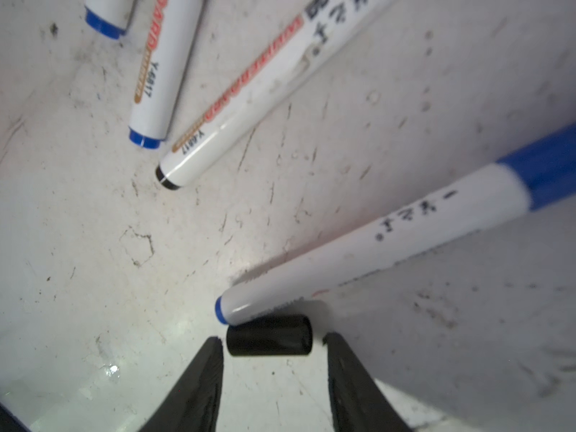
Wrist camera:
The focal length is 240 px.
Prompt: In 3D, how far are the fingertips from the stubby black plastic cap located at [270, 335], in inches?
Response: 0.2 inches.

